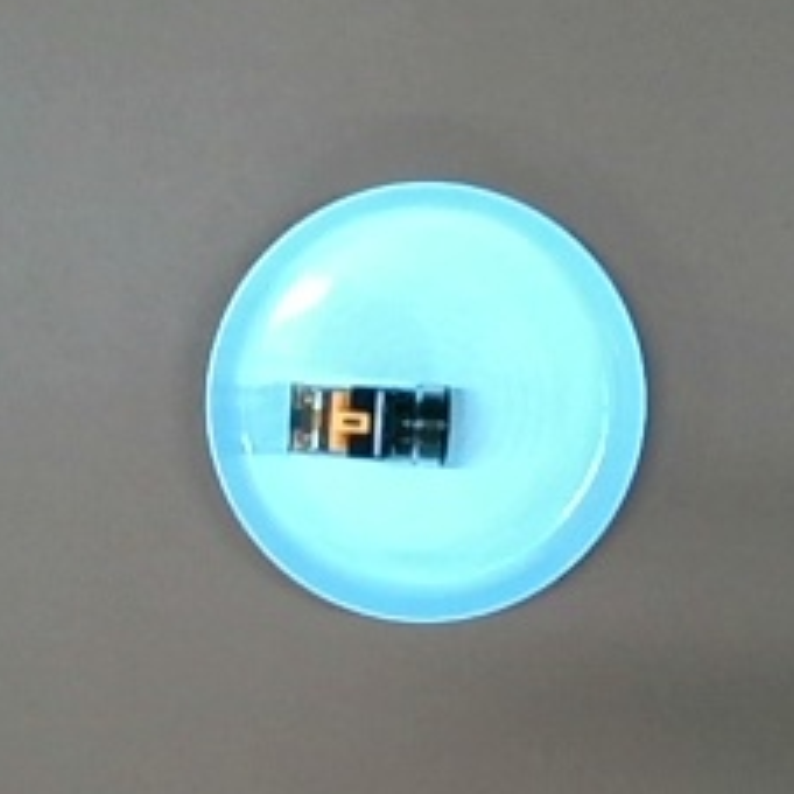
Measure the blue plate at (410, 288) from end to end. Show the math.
Real size ≈ 18.6 cm
Edge pixels: (426, 183), (426, 620)
Size in the image = 620 − 183 = 437 px
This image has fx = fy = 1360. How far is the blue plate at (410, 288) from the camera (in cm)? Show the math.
Distance from the camera = focal length × real size ÷ size in the image = 1360 × 18.6 ÷ 437 = 57.9 cm
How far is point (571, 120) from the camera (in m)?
0.574
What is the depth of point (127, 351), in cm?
59.5
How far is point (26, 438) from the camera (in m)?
0.601
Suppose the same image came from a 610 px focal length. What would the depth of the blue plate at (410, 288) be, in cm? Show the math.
Distance from the camera = focal length × real size ÷ size in the image = 610 × 18.6 ÷ 437 = 26.0 cm
